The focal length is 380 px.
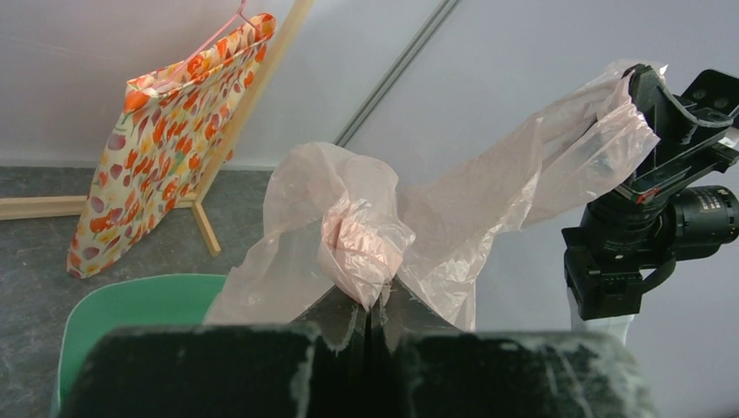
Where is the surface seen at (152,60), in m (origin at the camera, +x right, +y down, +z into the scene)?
(-0.402, -0.270, 0.672)

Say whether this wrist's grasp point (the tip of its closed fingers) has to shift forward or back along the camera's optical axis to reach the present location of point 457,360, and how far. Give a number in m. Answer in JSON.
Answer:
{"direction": "back", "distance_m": 0.118}

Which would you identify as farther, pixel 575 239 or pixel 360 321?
pixel 575 239

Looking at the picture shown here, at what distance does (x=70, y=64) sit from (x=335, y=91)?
56.2cm

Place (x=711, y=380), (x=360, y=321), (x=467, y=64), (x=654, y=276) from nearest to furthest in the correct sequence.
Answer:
(x=360, y=321)
(x=654, y=276)
(x=711, y=380)
(x=467, y=64)

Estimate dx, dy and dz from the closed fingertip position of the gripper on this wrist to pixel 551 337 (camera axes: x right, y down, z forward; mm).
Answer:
(17, -7, -116)

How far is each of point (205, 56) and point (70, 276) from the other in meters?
0.421

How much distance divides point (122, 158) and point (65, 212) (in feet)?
1.047

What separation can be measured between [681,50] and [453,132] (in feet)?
1.520

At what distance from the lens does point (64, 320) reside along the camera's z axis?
56.6 cm

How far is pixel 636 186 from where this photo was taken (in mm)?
275

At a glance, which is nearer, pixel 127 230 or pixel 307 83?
pixel 127 230

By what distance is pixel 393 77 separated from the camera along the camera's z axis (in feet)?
3.438

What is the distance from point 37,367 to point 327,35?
30.60 inches

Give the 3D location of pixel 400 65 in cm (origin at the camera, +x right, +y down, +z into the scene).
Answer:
(6.8, -39.7, 103.1)

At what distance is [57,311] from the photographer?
0.569 meters

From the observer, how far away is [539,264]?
2.767 ft

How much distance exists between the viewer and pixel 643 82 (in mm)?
231

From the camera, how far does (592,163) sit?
23.5 cm

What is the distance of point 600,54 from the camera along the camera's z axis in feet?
2.450

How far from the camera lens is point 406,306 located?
0.290 ft

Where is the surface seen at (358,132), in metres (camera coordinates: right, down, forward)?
(-0.051, -0.237, 1.152)

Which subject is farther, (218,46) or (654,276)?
(218,46)

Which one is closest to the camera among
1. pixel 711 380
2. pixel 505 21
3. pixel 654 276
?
pixel 654 276

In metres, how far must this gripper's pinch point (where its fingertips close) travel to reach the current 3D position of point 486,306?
0.859

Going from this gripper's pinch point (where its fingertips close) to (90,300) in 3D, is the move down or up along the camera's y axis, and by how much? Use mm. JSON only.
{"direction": "down", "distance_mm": 76}

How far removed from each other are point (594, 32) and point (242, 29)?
0.678 meters
